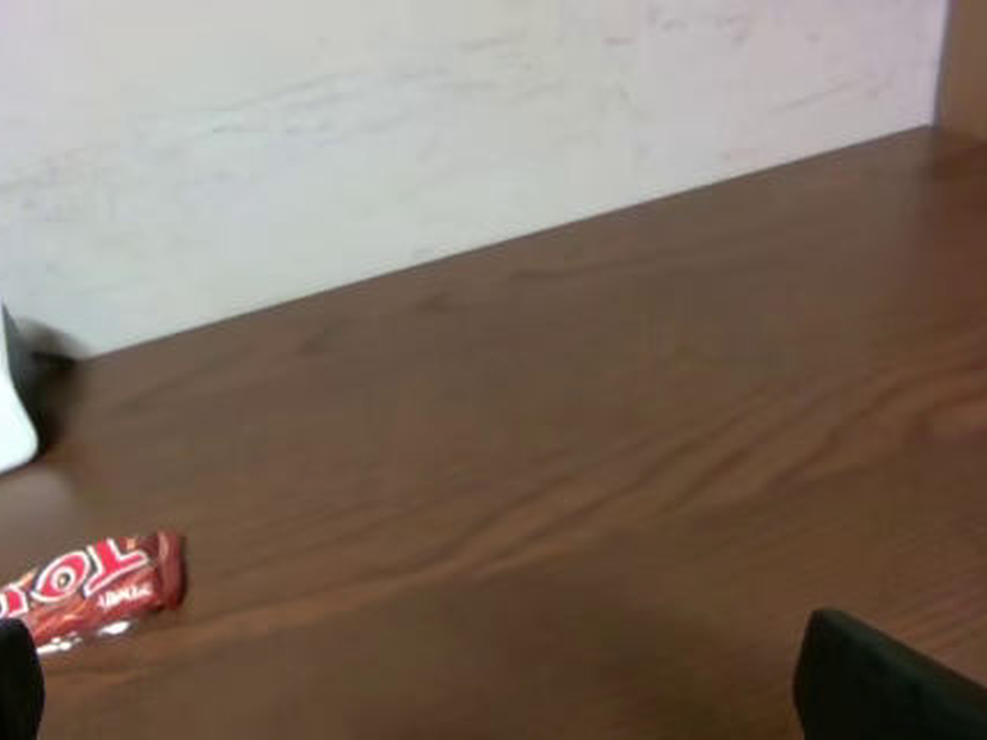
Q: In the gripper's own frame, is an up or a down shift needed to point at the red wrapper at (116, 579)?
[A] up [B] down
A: [B] down
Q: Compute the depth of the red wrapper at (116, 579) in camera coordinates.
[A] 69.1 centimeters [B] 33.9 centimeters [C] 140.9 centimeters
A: [B] 33.9 centimeters
